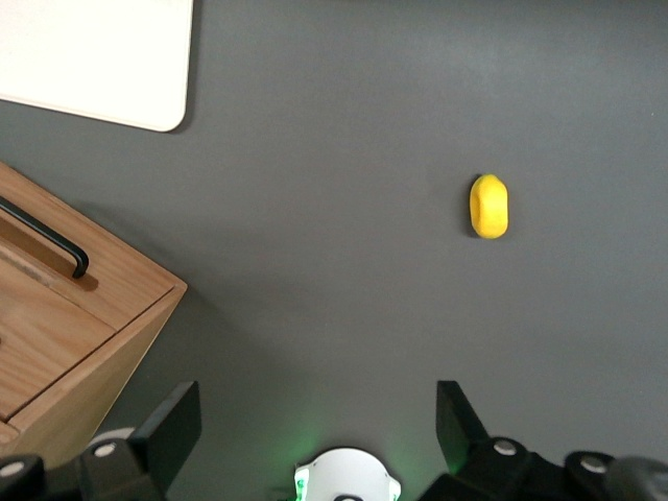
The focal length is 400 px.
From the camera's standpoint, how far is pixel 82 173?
0.57 meters

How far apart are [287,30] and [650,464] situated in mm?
541

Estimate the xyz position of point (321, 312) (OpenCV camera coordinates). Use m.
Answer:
(-0.026, 0.094, 0.615)

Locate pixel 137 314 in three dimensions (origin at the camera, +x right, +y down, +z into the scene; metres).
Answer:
(-0.249, 0.079, 0.494)

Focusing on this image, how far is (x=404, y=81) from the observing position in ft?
1.68

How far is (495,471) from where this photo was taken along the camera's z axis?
0.283 feet

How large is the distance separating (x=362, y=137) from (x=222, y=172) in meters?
0.20

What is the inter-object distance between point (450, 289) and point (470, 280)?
0.103 feet

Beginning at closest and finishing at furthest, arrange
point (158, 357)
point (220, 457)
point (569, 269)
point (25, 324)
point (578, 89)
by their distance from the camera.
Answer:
point (25, 324) < point (578, 89) < point (569, 269) < point (158, 357) < point (220, 457)

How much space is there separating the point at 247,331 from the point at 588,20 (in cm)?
61.8

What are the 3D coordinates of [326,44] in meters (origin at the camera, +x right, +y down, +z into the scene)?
(-0.016, -0.260, 0.503)

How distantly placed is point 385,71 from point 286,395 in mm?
512

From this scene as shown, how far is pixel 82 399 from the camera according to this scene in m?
0.43

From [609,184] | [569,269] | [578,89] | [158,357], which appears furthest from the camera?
[158,357]

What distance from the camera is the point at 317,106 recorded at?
1.725ft

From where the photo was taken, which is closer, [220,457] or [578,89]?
[578,89]

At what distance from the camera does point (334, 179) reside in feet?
1.81

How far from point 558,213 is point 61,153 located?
2.299ft

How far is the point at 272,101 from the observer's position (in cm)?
52.7

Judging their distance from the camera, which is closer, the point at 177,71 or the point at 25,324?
the point at 25,324

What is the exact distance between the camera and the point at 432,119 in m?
0.52

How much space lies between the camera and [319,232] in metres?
0.58
